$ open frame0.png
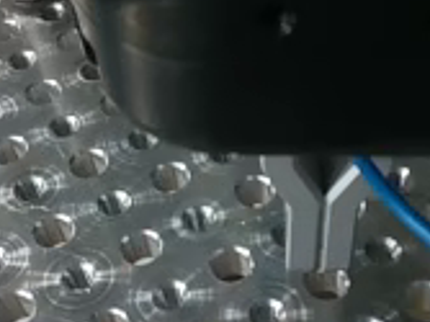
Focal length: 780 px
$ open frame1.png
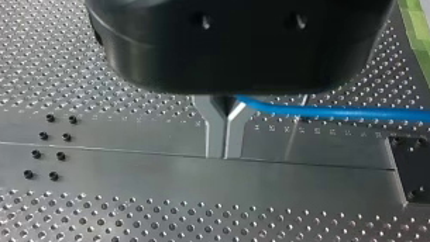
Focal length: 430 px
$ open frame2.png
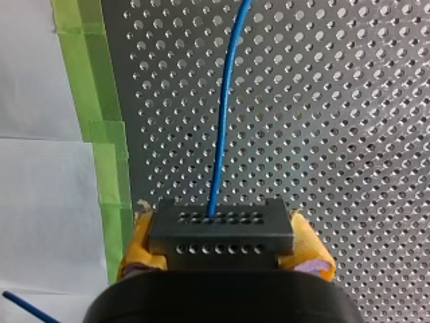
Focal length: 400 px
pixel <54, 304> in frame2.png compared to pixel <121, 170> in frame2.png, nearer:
pixel <121, 170> in frame2.png
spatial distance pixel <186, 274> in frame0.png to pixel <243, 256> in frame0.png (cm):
1.3
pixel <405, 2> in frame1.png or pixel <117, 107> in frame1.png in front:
pixel <117, 107> in frame1.png
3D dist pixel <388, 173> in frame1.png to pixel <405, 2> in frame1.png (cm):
39.6
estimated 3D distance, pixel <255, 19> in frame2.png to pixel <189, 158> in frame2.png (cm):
16.6
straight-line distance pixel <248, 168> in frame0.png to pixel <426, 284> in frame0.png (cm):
4.8
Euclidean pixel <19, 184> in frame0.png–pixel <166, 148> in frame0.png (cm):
3.4
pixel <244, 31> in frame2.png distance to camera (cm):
40.7
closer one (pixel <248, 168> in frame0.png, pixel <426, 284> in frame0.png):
pixel <426, 284> in frame0.png
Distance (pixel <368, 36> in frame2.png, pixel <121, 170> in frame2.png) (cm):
30.4
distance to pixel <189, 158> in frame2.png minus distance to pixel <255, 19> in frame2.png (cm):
6.6
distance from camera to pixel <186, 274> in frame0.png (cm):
16.1
